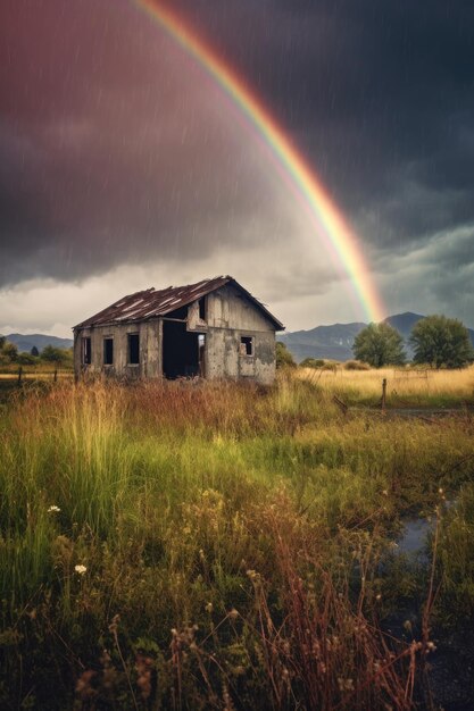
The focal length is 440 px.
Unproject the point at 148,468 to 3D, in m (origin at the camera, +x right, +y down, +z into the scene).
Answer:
(-1.03, 1.32, 5.11)

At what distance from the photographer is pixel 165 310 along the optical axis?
19.0 m

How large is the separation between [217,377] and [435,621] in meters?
18.2

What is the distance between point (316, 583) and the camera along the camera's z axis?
10.2 feet

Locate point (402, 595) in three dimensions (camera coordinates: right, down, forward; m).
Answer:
(1.23, 1.78, 3.24)

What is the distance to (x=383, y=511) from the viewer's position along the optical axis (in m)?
4.85

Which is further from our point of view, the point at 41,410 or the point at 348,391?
the point at 348,391

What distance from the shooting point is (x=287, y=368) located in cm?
2861

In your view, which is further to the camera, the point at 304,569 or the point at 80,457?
the point at 80,457

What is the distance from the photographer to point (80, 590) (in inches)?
109

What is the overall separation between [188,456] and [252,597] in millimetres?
2698

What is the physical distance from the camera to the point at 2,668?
2.18 meters

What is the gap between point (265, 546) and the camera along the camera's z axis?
356cm

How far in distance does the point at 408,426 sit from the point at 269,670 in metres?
7.65

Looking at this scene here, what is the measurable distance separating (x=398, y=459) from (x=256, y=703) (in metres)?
5.07

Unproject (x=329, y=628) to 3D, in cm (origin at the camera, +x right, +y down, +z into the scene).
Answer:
(57, 168, 269)

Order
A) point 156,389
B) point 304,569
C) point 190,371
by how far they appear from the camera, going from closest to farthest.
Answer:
point 304,569 < point 156,389 < point 190,371

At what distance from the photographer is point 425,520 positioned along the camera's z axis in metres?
4.96

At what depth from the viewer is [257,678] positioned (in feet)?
6.95

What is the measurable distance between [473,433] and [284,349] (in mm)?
34872

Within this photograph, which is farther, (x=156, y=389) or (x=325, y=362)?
(x=325, y=362)

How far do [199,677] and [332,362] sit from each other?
53296mm

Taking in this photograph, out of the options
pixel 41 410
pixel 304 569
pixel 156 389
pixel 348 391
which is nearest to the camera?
pixel 304 569
